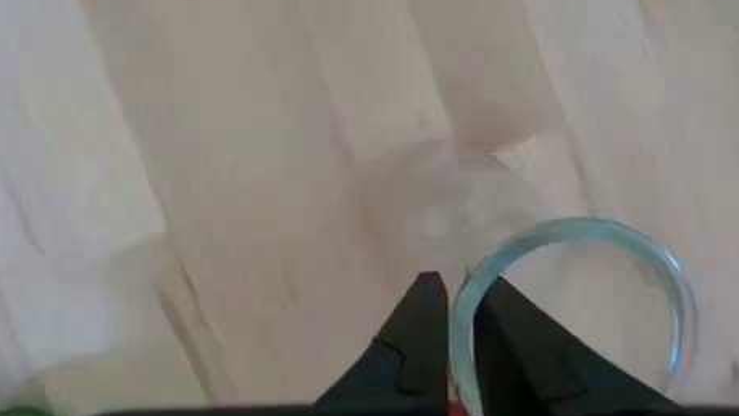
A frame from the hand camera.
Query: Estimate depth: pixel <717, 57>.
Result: About 213 mm from the camera.
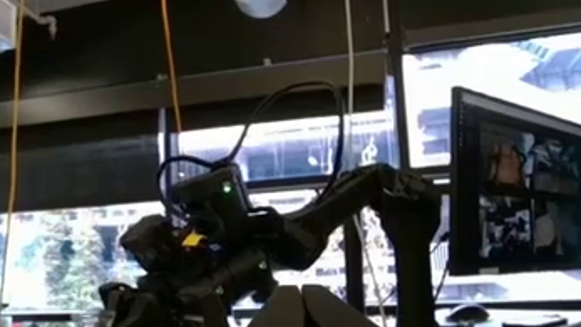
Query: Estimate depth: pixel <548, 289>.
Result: About 3121 mm from the camera.
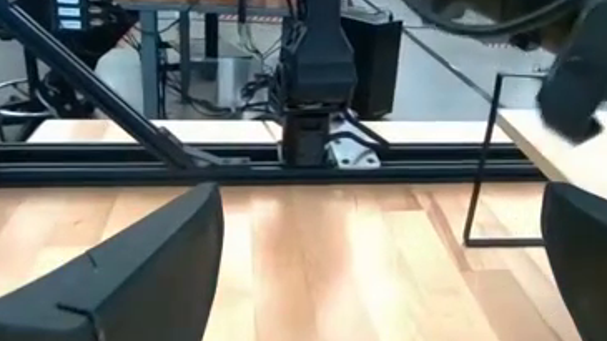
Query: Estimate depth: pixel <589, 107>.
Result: About 177 mm from the camera.
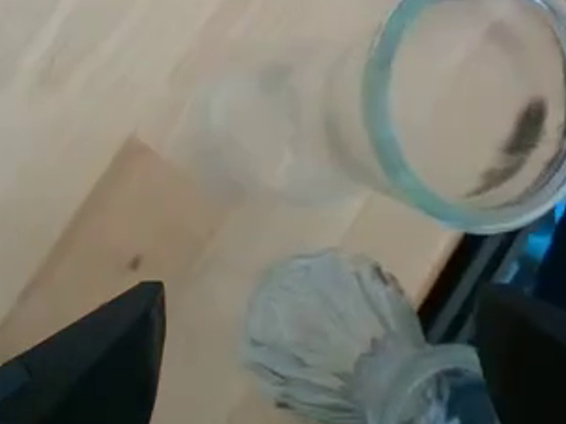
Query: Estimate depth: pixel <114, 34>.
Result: About 218 mm from the camera.
